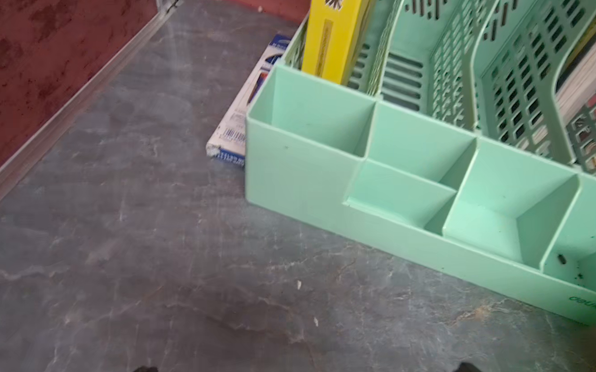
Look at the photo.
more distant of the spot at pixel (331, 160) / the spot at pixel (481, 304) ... The spot at pixel (481, 304).
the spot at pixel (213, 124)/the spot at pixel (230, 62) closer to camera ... The spot at pixel (213, 124).
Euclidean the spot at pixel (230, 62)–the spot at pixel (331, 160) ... 24cm.
